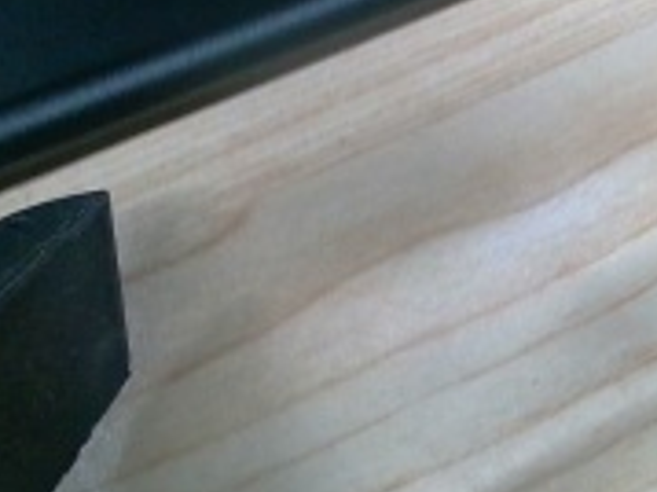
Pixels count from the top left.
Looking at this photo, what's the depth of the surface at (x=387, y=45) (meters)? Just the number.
0.157
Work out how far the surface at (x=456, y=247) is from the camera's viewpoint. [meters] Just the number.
0.144
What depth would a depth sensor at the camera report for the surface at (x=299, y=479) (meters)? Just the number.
0.134
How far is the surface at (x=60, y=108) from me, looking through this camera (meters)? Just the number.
0.143
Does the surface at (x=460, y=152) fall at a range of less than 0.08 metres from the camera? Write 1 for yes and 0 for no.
0
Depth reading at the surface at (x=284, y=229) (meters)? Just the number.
0.144
